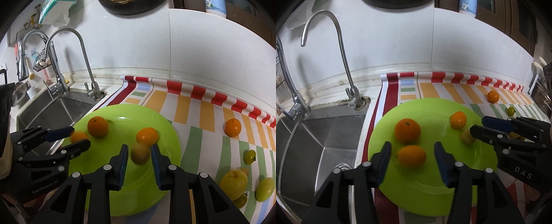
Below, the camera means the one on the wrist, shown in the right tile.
Query: Width across the orange at (411, 155), please. (Unit: inches) Use a full sentence.
Result: The physical width of the orange at (411, 155) comes out to 1.5 inches.
Query: From where this photo was taken, how far away is the orange at (411, 155) (inches)? Use a full sentence.
Result: The camera depth at the orange at (411, 155) is 4.9 inches.
Query: Estimate the camera's range to the green plate at (431, 193). (Unit: inches) Use a full sentence.
Result: The distance from the camera to the green plate at (431, 193) is 4.4 inches.
